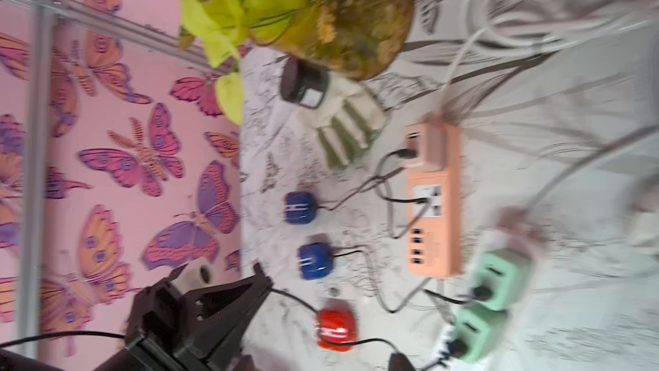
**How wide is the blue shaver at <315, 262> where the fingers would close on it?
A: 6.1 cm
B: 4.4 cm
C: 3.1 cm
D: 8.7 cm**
A

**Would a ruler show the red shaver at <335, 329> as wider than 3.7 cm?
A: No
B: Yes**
B

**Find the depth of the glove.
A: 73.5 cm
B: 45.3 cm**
B

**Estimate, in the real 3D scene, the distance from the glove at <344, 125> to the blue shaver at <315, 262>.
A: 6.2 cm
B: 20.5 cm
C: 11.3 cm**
B

